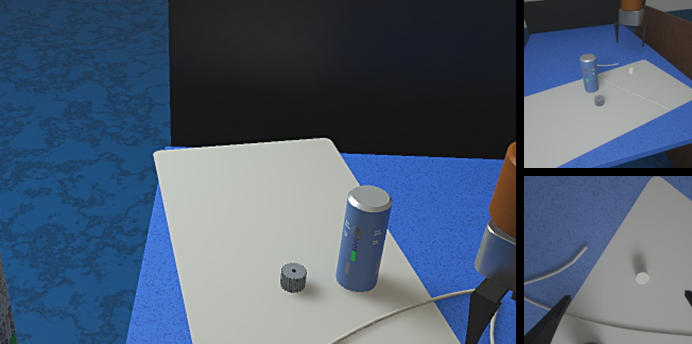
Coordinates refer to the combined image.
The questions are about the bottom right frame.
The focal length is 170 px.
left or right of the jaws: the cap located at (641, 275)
Right

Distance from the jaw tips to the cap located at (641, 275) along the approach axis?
Around 8.9 cm

